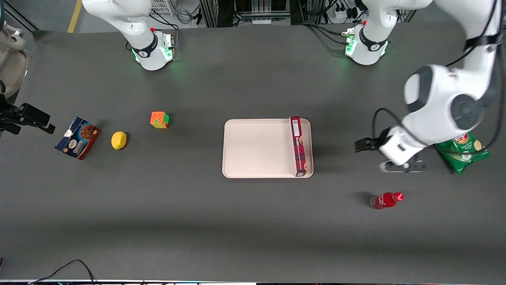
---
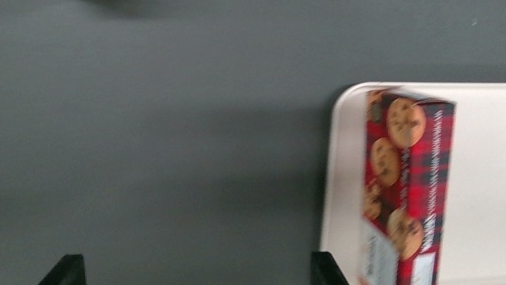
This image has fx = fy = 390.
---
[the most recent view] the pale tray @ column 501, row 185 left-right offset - Right by 337 millimetres.
